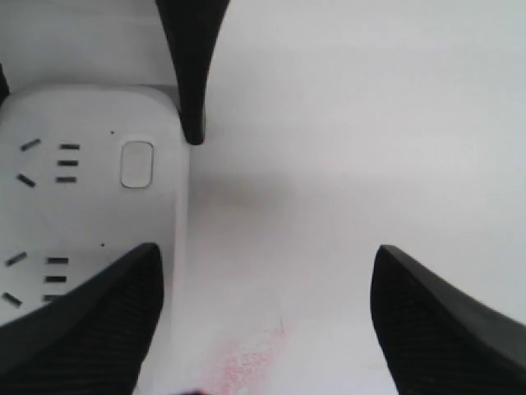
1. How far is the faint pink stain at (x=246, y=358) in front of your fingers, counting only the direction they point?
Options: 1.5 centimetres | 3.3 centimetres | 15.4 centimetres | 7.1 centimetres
3.3 centimetres
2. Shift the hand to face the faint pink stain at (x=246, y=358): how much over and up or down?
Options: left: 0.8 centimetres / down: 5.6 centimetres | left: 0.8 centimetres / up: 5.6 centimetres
left: 0.8 centimetres / down: 5.6 centimetres
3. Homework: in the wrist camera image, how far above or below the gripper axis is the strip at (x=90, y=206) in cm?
up: 1.3 centimetres
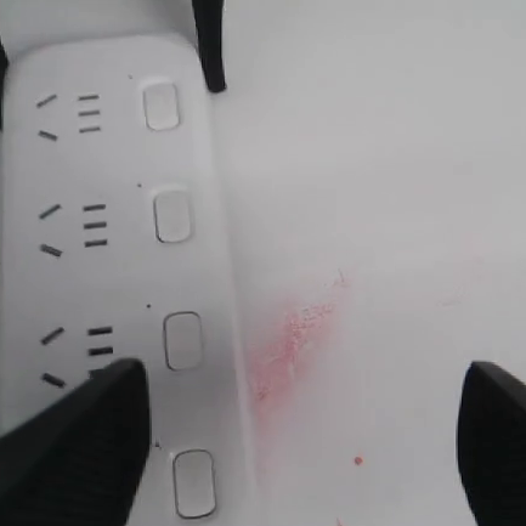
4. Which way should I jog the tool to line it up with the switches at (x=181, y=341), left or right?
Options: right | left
left
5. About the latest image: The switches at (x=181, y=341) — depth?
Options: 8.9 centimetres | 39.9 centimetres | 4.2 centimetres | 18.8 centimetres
18.8 centimetres
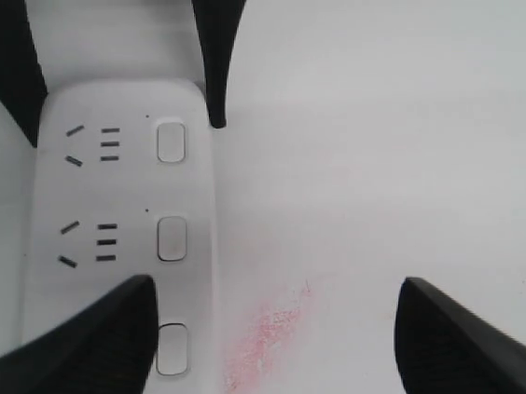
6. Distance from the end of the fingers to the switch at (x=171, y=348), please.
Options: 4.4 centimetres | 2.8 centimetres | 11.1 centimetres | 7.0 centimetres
7.0 centimetres
